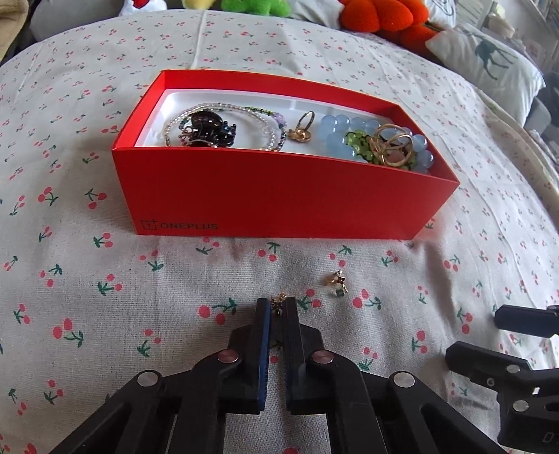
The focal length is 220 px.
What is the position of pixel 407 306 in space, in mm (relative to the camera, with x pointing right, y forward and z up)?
(74, 132, -42)

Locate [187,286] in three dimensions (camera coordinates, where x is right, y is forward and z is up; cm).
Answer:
(-4.3, 11.3, -2.4)

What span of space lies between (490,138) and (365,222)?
445 millimetres

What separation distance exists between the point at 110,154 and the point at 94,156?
0.52 inches

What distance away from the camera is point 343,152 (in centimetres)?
13.8

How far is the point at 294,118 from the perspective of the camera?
0.510 feet

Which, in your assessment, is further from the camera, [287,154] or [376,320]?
[376,320]

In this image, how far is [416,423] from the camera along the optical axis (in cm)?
4.5

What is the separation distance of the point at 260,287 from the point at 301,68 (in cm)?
28.7

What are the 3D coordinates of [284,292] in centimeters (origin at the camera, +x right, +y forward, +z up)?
(0.2, 12.4, -2.8)

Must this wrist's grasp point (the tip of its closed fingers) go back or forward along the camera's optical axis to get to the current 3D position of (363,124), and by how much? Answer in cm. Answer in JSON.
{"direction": "forward", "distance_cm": 2.7}

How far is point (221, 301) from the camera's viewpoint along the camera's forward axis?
0.114 m

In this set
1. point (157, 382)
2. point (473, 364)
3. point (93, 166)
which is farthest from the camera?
point (93, 166)

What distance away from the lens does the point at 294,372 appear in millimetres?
72

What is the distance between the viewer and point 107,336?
89mm

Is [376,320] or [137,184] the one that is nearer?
[137,184]

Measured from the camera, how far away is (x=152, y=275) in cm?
11.0

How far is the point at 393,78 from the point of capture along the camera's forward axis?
1.137 ft

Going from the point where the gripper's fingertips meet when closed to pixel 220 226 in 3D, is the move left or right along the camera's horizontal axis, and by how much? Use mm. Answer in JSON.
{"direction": "left", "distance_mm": 30}

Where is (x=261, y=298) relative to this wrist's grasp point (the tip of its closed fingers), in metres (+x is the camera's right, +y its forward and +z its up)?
(-0.008, -0.015, 0.006)

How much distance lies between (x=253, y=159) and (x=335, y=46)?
1.258 feet

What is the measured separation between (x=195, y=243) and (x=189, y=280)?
0.85 inches

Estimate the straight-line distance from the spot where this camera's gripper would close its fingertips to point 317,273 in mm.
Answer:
25

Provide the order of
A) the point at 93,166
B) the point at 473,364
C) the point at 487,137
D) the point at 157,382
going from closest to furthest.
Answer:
the point at 157,382, the point at 473,364, the point at 93,166, the point at 487,137

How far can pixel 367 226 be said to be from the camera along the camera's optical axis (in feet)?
0.468

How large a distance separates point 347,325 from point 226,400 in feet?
0.250

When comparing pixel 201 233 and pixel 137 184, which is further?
pixel 201 233
